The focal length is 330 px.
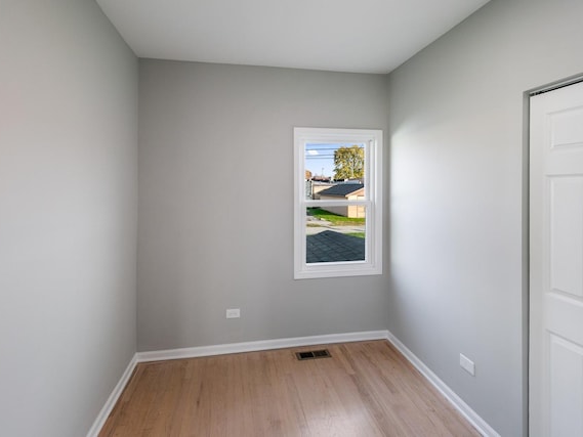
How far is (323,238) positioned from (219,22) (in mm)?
2129

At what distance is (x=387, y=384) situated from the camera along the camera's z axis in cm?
265

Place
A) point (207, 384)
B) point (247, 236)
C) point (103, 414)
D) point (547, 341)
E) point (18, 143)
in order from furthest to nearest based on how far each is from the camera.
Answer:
point (247, 236) → point (207, 384) → point (103, 414) → point (547, 341) → point (18, 143)

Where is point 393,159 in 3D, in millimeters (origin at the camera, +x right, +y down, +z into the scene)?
(1036, -599, 3313)

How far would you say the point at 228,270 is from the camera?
10.4ft

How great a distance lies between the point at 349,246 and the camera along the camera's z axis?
3.52 m

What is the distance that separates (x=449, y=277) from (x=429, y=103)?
1.41 metres

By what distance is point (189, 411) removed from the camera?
2.33 m

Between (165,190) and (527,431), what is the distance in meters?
3.10

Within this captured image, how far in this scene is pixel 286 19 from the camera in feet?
7.54

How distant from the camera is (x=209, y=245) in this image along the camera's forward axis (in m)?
3.11

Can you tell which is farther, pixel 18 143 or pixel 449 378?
pixel 449 378

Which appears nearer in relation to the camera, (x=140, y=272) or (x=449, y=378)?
(x=449, y=378)

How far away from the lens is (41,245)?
154cm

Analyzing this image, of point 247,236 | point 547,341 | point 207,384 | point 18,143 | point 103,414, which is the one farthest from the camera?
point 247,236

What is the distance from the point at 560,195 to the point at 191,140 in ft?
9.00

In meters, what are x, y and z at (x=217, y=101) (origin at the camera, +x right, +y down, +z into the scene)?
(-0.68, -1.08, 3.07)

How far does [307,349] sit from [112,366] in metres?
1.70

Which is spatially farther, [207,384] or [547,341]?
[207,384]

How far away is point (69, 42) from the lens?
176 cm

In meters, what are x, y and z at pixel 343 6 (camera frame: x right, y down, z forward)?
(0.34, -1.38, 2.14)

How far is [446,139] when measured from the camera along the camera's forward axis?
97.8 inches

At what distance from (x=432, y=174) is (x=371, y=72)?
1.33 m
